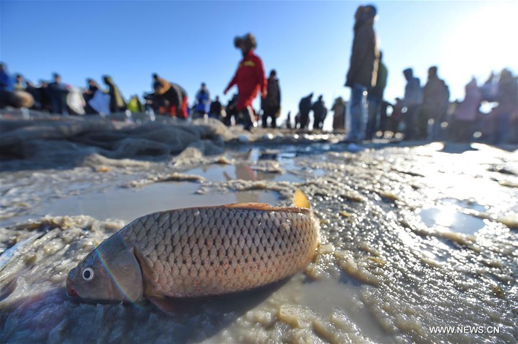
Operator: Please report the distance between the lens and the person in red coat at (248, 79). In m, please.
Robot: roughly 3.90 m
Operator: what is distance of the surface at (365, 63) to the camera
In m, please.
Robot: roughly 3.76 m
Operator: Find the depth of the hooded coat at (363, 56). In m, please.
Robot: roughly 3.72 m
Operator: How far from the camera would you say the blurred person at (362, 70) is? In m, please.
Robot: roughly 3.78 m
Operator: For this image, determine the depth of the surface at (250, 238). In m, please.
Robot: roughly 0.96 m
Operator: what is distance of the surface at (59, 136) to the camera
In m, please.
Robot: roughly 2.48 m
